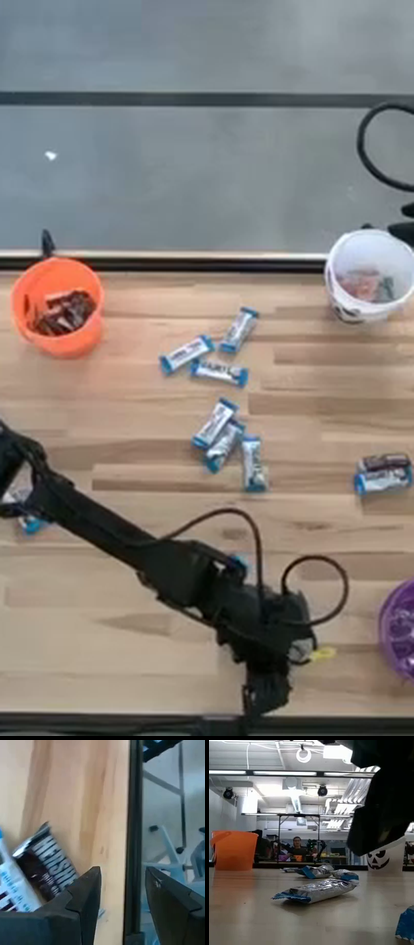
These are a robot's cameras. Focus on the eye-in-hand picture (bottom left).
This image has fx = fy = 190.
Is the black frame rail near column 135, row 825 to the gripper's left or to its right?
right
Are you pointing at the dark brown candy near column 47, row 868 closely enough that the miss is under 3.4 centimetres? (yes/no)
no
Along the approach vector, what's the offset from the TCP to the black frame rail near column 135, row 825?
9.2 centimetres
